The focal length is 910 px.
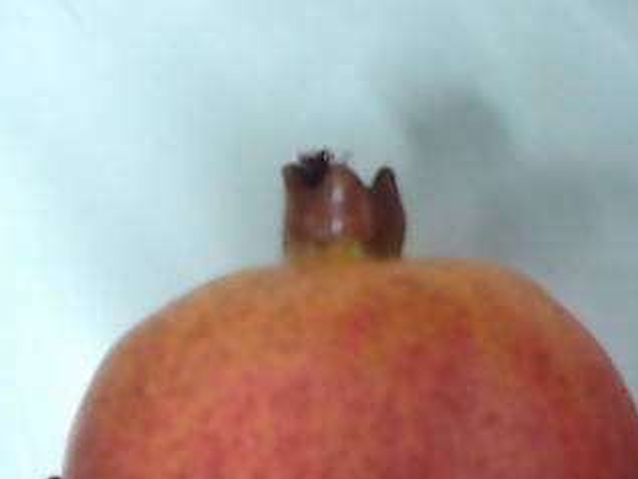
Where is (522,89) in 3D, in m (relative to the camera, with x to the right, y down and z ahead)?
(0.035, -0.026, 0.157)

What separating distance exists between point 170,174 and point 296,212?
2.39 inches

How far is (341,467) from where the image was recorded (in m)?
0.086

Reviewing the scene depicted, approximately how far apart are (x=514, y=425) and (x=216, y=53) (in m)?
0.099

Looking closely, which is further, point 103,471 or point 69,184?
point 69,184

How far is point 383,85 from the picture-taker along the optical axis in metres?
0.161

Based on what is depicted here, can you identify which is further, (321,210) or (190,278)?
(190,278)

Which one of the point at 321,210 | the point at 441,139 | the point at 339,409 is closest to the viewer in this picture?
the point at 339,409

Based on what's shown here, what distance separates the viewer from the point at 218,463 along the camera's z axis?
8.9 cm

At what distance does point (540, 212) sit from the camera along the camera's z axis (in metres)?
0.156

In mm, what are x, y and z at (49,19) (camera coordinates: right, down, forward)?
(-49, -40, 172)

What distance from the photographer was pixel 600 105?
0.154 m

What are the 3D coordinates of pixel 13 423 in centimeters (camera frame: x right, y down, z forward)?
(-5.8, 3.5, 17.4)

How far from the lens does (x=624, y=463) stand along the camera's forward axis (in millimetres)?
99

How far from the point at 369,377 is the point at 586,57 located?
0.288 feet

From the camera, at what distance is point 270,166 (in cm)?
16.5

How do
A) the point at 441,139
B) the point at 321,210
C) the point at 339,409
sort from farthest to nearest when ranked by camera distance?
the point at 441,139, the point at 321,210, the point at 339,409

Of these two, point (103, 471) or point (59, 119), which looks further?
point (59, 119)

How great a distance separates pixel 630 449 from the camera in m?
0.101

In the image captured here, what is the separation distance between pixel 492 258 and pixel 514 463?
7.3cm

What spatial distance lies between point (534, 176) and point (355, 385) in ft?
0.257

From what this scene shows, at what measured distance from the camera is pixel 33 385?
173 mm

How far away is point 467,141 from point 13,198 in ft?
0.279
